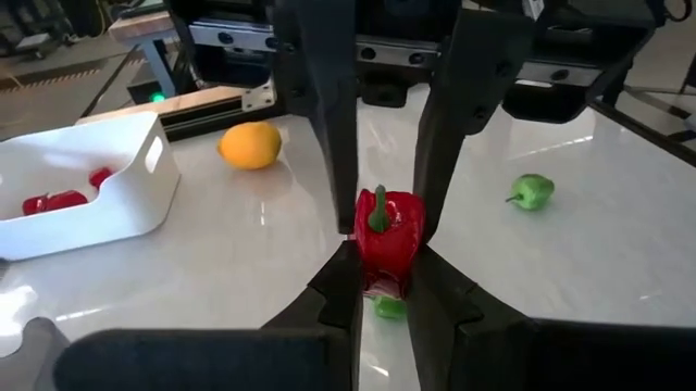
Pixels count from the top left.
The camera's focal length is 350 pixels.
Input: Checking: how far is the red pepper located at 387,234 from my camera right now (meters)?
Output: The camera is 0.096 meters from the red pepper located at 387,234.
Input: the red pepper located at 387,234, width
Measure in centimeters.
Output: Around 1.7 centimeters, I'd say.
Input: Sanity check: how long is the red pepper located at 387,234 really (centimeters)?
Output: I'd say 2.9 centimeters.
